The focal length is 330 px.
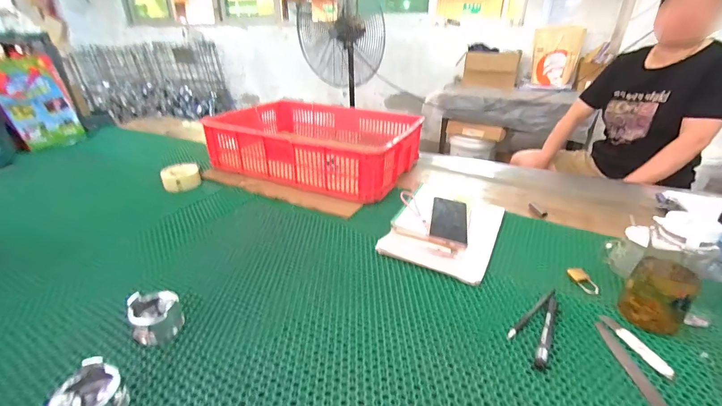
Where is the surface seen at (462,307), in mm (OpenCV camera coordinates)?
(168, 173, 544)

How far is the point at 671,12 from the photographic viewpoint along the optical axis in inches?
37.89

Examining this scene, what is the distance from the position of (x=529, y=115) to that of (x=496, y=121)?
0.18 meters

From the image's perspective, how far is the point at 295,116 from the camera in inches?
51.73

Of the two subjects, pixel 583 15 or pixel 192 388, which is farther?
pixel 583 15

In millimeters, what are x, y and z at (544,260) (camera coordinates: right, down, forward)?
(363, 115, 652)

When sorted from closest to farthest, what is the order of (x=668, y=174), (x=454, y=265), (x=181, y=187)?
(x=454, y=265) < (x=181, y=187) < (x=668, y=174)

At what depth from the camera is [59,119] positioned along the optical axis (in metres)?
1.21

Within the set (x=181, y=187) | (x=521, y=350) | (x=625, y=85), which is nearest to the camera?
(x=521, y=350)

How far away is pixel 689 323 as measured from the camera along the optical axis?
1.688 feet

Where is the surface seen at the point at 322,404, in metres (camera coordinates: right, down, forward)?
(-0.046, 0.244, 0.398)

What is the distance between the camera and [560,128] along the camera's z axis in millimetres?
1300

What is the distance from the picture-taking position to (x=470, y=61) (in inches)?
86.02

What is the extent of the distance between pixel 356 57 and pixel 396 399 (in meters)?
2.07

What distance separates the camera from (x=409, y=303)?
0.56 m

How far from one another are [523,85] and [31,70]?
2.44m

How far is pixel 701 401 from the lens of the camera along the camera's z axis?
1.343 ft

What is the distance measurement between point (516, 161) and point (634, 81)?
1.533 feet

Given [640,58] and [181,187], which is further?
[640,58]

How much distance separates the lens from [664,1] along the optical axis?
0.98m

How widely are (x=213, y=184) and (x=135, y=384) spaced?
0.65 m

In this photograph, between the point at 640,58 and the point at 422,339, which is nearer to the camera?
the point at 422,339

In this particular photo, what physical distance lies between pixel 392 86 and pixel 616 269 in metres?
2.37
